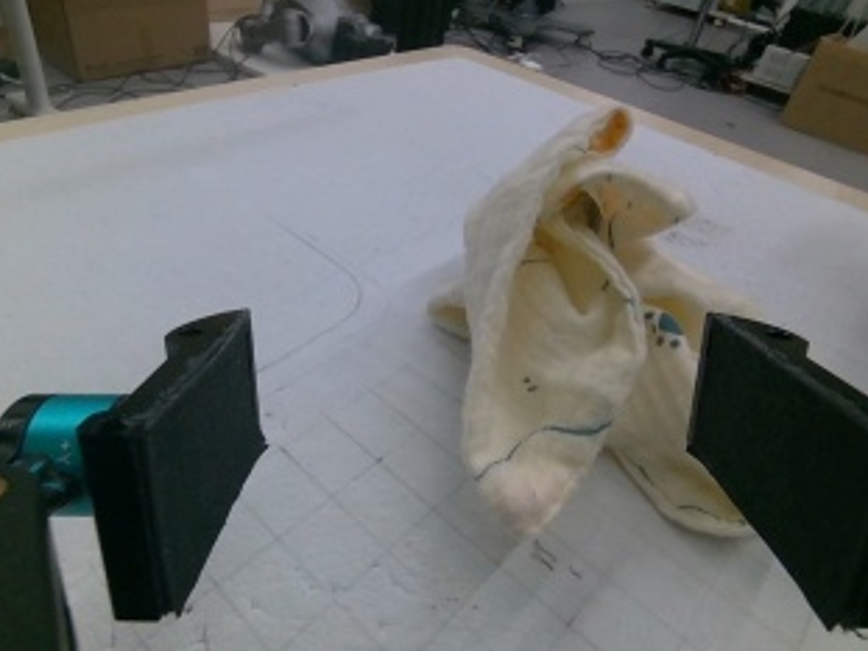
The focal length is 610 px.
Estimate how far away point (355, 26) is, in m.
2.372
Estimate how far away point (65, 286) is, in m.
0.239
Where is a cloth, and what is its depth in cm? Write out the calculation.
Pixel: (565, 347)
Endpoints: (589, 466), (594, 114)
Span in pixels = sqrt((594 - 589)^2 + (466 - 114)^2) = 352 px
Real span ≈ 11.0 cm
Distance from the camera = focal length * real span / span in pixels = 610 * 11.0 / 352 = 19.1 cm
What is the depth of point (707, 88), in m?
3.127
